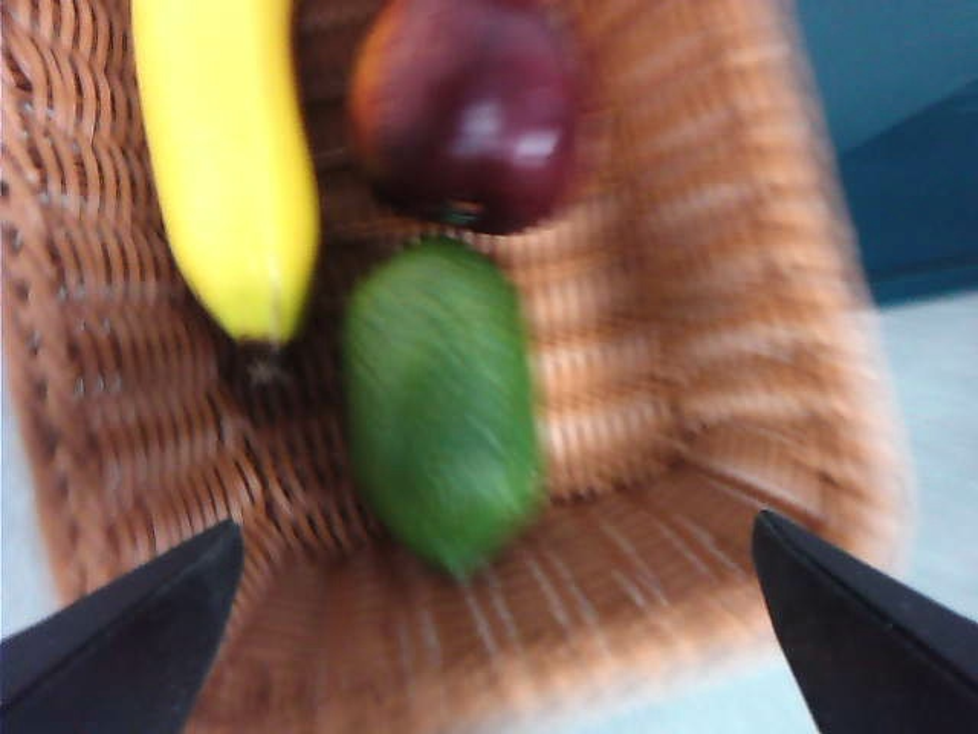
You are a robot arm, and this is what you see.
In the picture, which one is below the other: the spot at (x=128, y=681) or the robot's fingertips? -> the spot at (x=128, y=681)
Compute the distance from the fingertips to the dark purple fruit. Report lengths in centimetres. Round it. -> 10 cm
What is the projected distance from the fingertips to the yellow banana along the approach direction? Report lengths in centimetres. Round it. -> 7 cm
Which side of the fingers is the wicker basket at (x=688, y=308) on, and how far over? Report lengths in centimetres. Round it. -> right: 5 cm
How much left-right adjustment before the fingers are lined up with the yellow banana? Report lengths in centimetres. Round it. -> left: 7 cm
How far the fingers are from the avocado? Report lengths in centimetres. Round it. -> 5 cm
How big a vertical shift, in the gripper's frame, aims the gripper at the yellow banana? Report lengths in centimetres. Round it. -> up: 6 cm
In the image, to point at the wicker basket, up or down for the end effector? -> up
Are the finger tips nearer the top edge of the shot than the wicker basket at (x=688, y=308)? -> no
